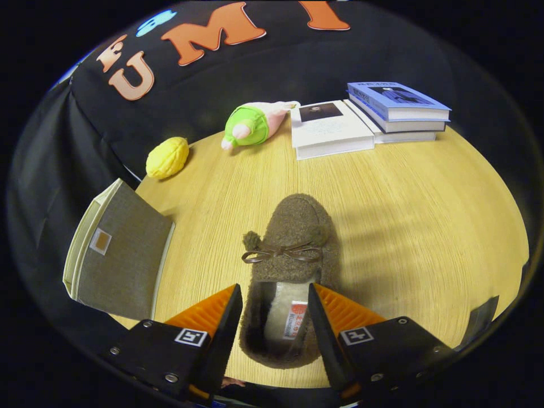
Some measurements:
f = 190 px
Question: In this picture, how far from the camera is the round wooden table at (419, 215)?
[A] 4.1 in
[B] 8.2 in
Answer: [B] 8.2 in

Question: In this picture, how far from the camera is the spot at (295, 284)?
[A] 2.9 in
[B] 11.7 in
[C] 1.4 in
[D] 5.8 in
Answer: [D] 5.8 in

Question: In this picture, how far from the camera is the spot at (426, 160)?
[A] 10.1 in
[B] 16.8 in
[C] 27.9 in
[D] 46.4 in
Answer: [A] 10.1 in

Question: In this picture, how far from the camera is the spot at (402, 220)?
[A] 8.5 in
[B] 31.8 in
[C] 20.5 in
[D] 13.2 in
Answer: [A] 8.5 in

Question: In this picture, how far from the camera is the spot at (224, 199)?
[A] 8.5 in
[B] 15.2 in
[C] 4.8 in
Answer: [B] 15.2 in

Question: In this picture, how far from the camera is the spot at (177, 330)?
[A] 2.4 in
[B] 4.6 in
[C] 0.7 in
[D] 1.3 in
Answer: [A] 2.4 in

